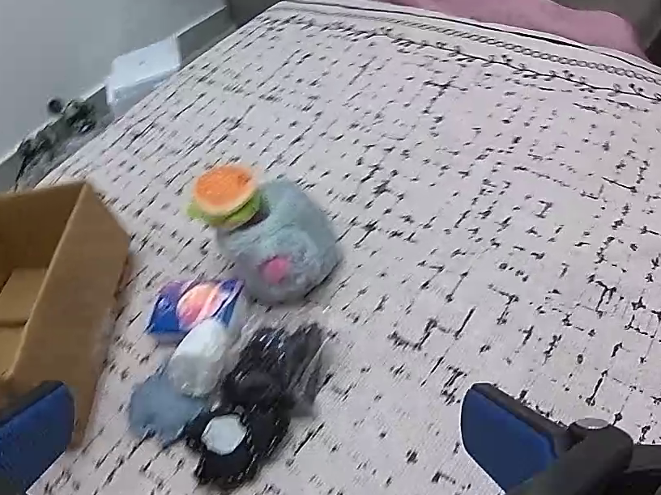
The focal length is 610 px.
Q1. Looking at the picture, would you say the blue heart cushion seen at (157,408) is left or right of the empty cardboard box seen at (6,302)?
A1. right

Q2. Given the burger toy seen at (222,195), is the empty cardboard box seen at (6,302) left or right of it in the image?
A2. left

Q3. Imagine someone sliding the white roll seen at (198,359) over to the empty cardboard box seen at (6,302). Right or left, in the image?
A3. left

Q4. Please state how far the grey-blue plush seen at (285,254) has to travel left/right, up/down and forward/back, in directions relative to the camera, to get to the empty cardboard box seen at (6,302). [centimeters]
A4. left: 26.4, down: 5.1, forward: 13.4

